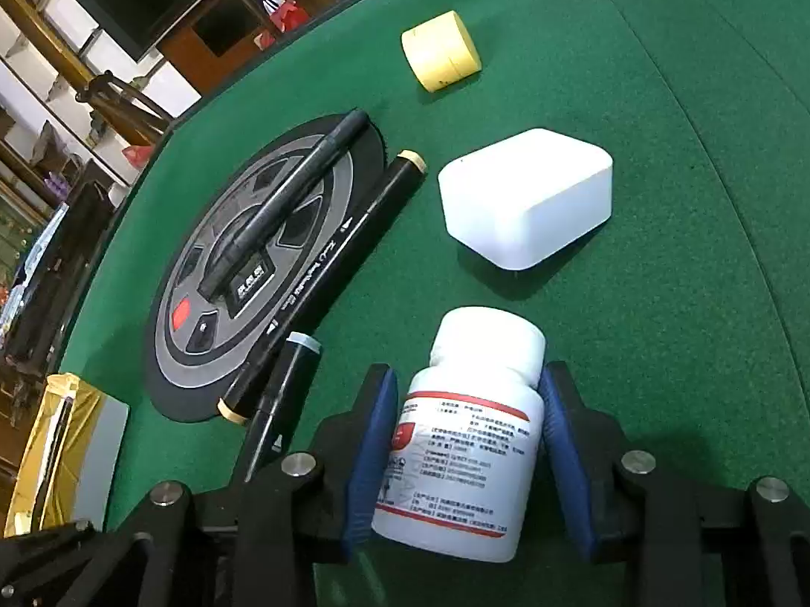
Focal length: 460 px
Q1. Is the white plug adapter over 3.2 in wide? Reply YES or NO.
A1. NO

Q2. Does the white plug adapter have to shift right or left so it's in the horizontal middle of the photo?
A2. left

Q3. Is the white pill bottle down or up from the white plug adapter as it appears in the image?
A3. down

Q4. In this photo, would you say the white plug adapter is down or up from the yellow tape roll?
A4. down

